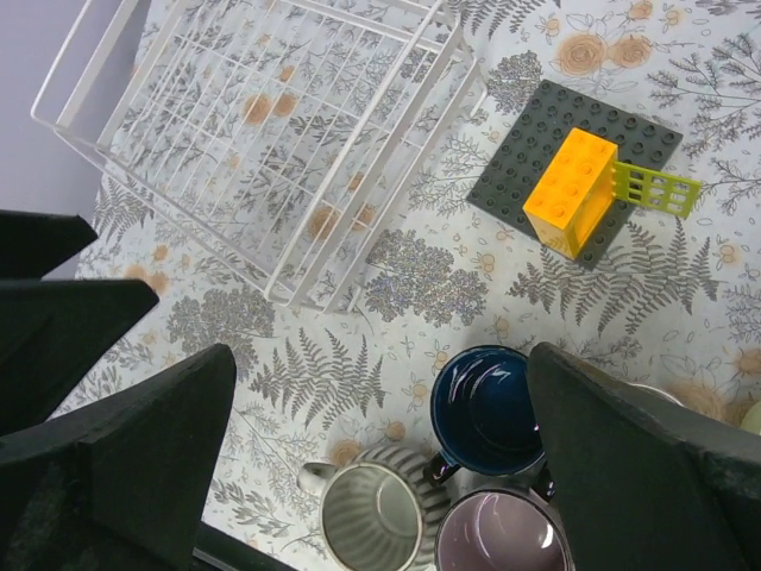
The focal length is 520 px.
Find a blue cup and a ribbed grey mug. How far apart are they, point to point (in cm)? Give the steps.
Blue cup: at (480, 403), depth: about 43.4 cm
Ribbed grey mug: at (383, 510), depth: about 45.7 cm
Gap in the image plane: about 13.0 cm
Depth gap = 45.7 - 43.4 = 2.3 cm
Distance = sqrt(gap in the image plane^2 + depth gap^2) = sqrt(13.0^2 + 2.3^2) = 13.2 cm
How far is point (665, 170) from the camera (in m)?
0.412
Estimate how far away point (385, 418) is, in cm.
47.7
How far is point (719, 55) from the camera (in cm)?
40.9
